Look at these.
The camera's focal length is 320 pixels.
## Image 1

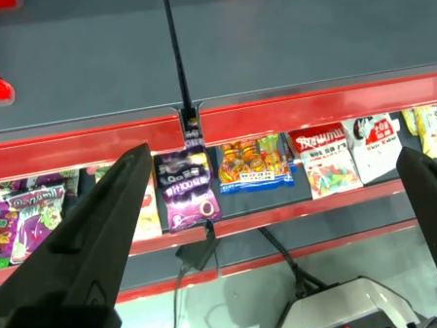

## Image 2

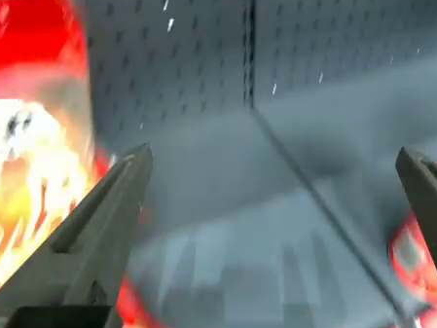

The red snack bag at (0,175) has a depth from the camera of 21 cm.
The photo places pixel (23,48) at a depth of 22 cm.
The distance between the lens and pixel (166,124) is 41 cm.
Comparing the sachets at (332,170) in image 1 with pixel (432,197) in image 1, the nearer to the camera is pixel (432,197) in image 1.
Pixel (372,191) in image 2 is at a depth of 31 cm.
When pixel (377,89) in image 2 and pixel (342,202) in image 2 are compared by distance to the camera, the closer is pixel (342,202) in image 2.
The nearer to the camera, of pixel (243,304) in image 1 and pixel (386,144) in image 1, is pixel (386,144) in image 1.
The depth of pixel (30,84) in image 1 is 33 cm.
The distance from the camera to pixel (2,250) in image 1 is 68 cm.
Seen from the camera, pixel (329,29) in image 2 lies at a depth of 40 cm.
